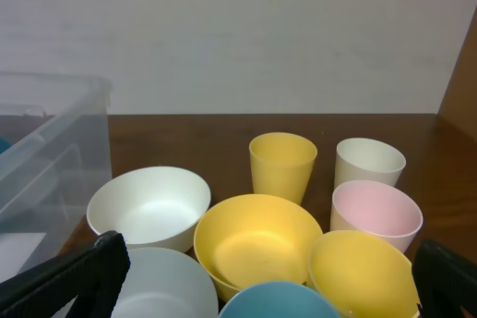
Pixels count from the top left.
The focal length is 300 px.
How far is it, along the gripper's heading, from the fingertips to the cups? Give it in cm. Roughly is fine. 21 cm.
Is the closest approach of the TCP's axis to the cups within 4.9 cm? No.
